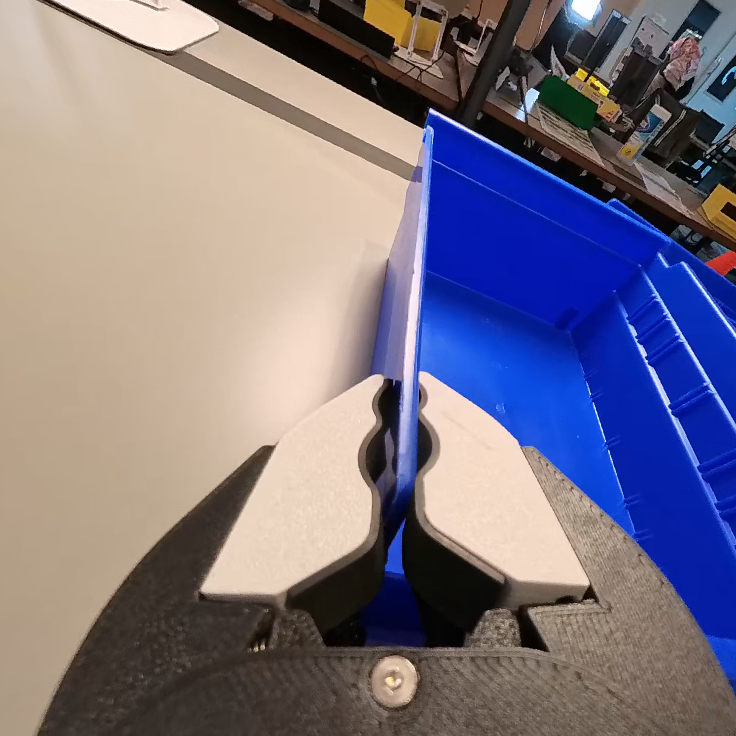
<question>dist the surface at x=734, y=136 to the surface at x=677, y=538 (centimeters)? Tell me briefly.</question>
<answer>Straight line: 549.9 cm.</answer>
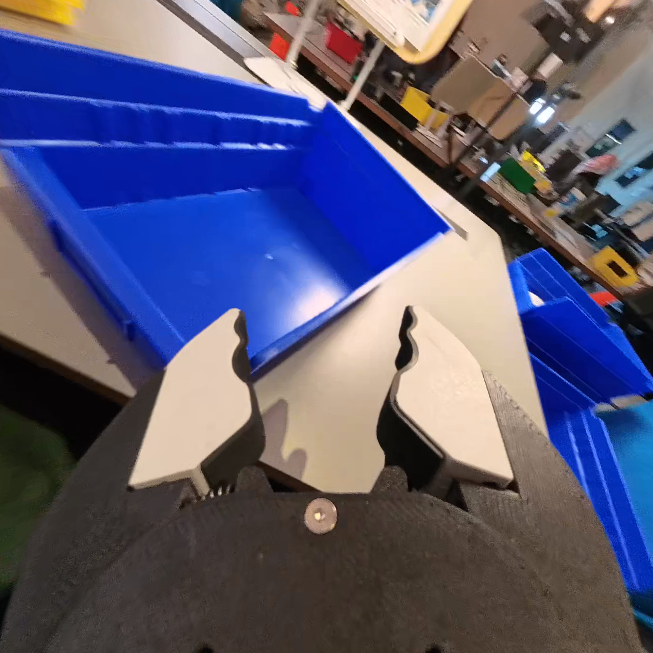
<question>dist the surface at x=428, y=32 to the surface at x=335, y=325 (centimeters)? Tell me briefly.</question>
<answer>Straight line: 58.5 cm.</answer>
